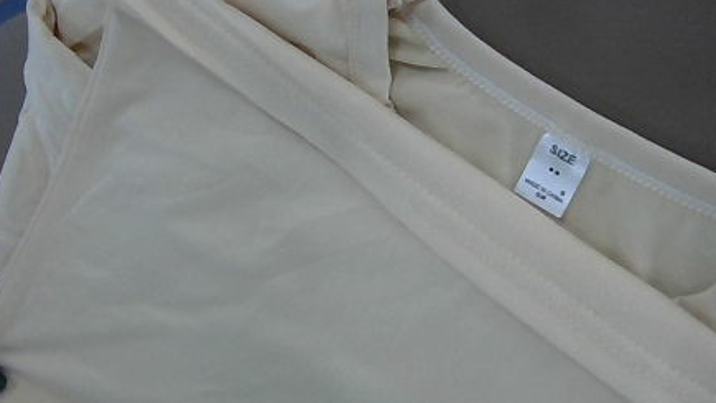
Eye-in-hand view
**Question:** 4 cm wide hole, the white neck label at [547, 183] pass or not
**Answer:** Yes.

